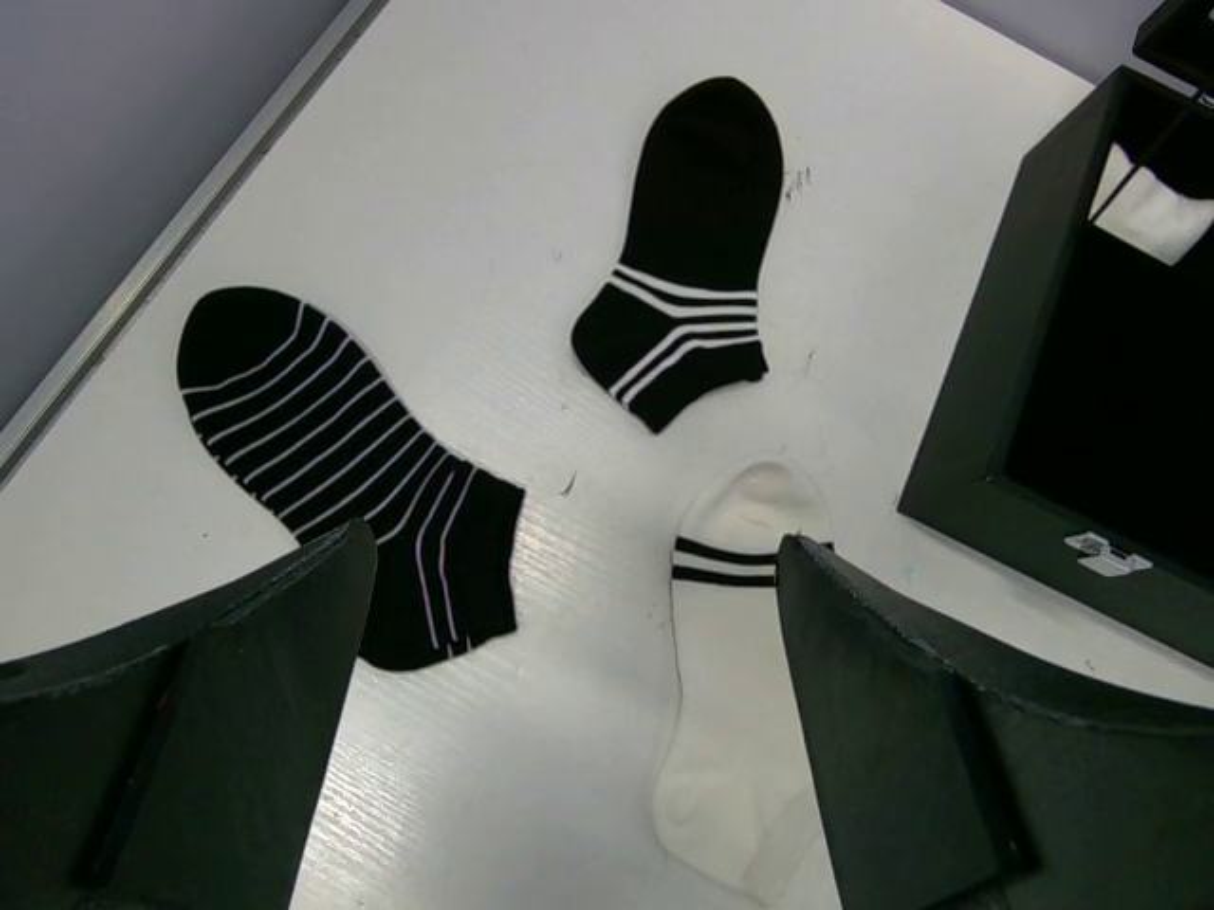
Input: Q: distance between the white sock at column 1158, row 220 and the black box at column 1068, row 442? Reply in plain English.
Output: About 13.8 cm.
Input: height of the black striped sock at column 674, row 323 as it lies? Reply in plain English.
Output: Its top is 1.6 cm up.
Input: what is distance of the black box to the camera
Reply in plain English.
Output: I'd estimate 36.2 cm.
